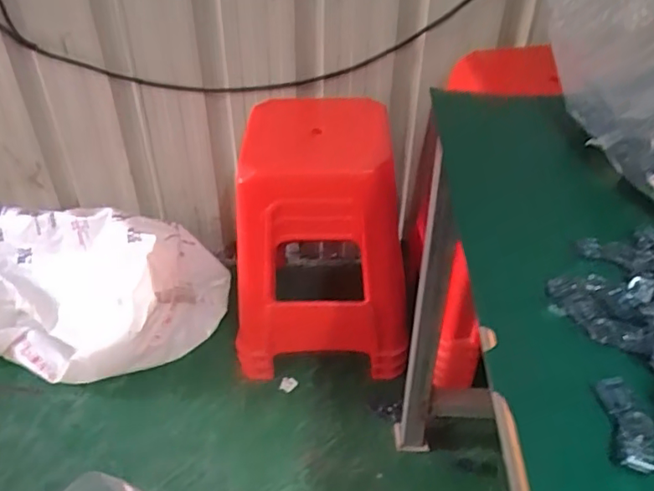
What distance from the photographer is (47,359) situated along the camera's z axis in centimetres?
133.0

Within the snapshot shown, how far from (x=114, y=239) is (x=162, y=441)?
48.3cm

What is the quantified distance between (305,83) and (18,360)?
95.1cm

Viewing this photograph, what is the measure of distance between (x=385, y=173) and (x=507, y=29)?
0.431 metres

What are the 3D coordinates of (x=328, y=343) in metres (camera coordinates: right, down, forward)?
(0.003, 0.213, 1.231)

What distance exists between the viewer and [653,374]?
0.369 m

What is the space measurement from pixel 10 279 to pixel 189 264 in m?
0.516

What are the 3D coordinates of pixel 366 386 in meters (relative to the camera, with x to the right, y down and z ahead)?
(0.088, 0.315, 1.272)

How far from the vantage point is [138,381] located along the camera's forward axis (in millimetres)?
1322

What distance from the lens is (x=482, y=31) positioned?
116.8 cm

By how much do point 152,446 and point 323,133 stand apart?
2.407ft

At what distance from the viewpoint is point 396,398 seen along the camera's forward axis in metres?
1.236

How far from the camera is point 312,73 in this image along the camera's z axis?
4.123 feet

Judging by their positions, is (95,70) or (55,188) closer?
(95,70)

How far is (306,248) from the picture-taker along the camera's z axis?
5.238 ft

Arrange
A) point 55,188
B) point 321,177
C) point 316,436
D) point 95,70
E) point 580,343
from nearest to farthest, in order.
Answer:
point 580,343
point 321,177
point 316,436
point 95,70
point 55,188

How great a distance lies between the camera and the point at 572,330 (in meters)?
0.399

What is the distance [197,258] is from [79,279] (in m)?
0.293

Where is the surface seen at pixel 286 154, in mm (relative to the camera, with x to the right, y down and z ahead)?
(-72, -163, 1021)

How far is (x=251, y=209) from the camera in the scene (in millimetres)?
1081

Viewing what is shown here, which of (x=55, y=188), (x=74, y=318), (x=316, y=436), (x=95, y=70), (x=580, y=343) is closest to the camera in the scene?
(x=580, y=343)

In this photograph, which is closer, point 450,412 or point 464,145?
point 464,145

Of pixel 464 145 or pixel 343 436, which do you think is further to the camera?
pixel 343 436
